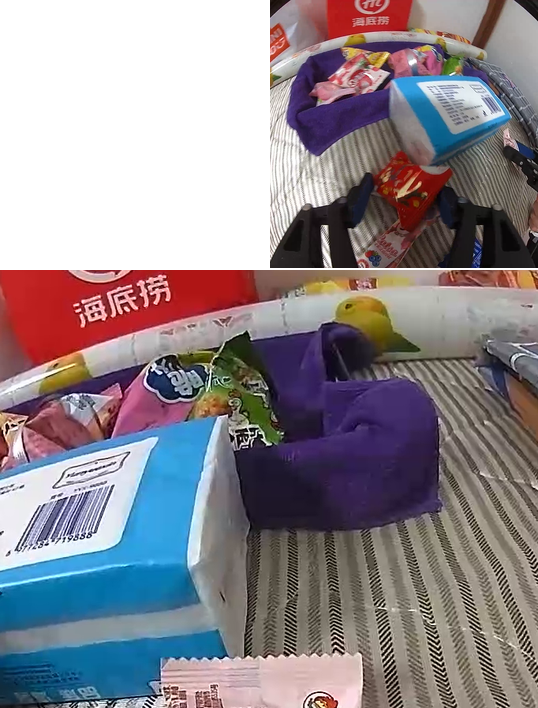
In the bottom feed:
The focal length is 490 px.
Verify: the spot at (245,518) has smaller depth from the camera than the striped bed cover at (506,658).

No

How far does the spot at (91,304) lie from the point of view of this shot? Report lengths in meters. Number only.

0.421

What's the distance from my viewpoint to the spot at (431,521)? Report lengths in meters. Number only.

0.204

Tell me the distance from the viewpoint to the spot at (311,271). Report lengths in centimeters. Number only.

50.8

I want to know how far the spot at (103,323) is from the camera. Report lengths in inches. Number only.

17.0

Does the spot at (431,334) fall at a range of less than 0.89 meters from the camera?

Yes

